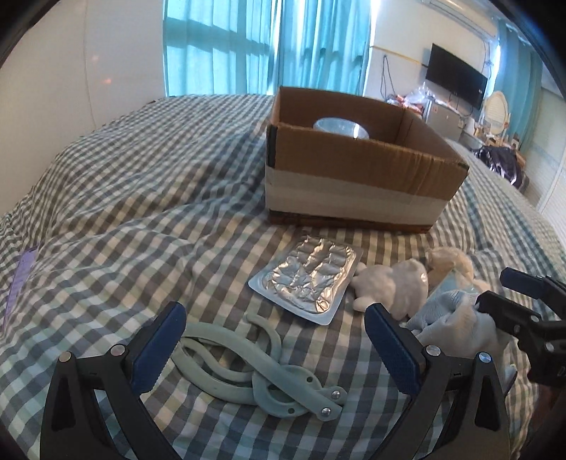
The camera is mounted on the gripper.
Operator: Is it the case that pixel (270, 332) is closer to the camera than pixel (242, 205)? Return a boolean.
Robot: True
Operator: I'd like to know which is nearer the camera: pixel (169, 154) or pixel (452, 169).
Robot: Pixel (452, 169)
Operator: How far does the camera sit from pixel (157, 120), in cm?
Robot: Approximately 40.2 centimetres
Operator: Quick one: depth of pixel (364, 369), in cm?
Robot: Approximately 12.5 centimetres
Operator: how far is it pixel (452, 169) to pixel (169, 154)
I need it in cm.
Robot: Approximately 39.4 centimetres
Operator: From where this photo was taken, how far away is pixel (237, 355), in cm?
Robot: Approximately 13.5 centimetres
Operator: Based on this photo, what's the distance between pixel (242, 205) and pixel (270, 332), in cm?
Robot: Approximately 14.2 centimetres
